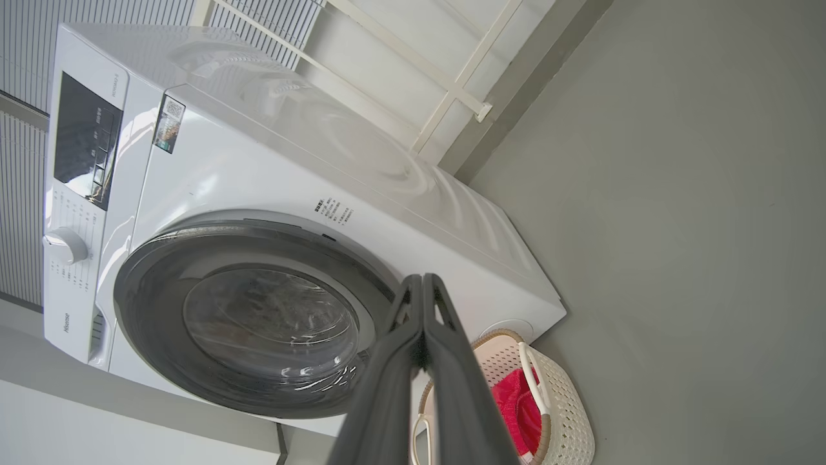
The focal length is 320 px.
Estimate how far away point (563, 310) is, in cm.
60.5
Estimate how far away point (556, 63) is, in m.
1.087
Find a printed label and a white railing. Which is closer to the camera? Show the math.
Printed label: at (331, 208), depth ≈ 45.5 cm
White railing: at (452, 84), depth ≈ 125.3 cm
Comparison: 45.5 < 125.3
Answer: printed label
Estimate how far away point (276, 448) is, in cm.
191.2
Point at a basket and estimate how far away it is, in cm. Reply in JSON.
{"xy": [503, 352], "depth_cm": 59.9}
